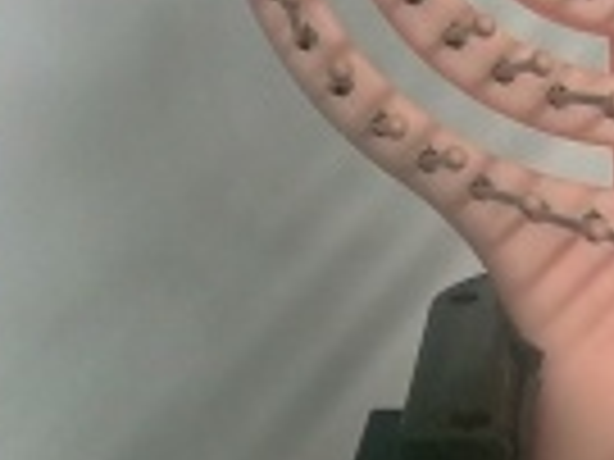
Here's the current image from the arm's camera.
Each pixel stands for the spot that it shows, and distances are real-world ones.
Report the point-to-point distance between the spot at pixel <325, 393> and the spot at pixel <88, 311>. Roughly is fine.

43 mm

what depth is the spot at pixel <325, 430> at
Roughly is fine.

173 mm.

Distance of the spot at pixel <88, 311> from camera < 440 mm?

yes

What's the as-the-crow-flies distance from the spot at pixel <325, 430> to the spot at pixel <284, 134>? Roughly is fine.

54 mm or so.

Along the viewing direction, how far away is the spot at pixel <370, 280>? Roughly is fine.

I'd say 179 mm.

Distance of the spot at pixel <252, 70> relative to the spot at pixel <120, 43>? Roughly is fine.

About 24 mm, straight-line.

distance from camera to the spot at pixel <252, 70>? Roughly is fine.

Depth: 191 mm.

